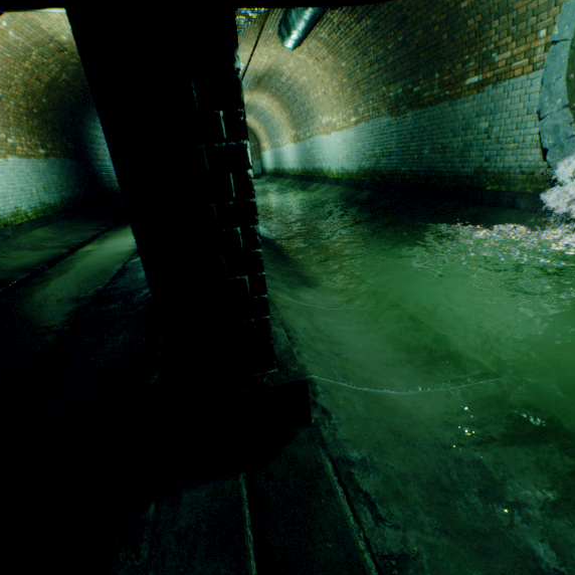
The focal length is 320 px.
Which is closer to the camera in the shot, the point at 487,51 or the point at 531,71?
the point at 531,71

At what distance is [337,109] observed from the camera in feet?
36.1

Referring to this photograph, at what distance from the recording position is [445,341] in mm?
2502

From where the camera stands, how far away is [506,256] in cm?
408

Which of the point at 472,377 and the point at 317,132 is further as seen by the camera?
the point at 317,132

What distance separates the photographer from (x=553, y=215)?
4436 millimetres

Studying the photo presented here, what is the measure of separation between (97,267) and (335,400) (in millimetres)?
6057

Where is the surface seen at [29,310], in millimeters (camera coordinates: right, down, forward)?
(-3506, 308, 4410)

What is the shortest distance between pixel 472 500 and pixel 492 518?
76 millimetres

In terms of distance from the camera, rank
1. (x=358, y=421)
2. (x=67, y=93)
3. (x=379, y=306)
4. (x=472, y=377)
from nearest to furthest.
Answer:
1. (x=358, y=421)
2. (x=472, y=377)
3. (x=379, y=306)
4. (x=67, y=93)

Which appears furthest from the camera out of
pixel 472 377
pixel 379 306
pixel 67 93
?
pixel 67 93

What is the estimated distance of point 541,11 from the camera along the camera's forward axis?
4.24 m

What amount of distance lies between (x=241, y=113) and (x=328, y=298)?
246cm

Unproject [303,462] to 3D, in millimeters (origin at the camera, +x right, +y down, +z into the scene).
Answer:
(61, 670, 1228)

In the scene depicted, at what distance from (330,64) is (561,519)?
11.5 meters

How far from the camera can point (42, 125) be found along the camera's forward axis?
32.9 feet

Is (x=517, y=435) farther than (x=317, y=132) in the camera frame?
No

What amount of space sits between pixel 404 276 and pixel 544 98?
2988mm

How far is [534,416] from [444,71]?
667cm

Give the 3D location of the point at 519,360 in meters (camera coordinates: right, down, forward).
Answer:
(1.74, 0.55, 2.39)

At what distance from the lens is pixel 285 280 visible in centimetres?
356

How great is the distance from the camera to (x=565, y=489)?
1.36m

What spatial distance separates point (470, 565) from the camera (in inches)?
38.9
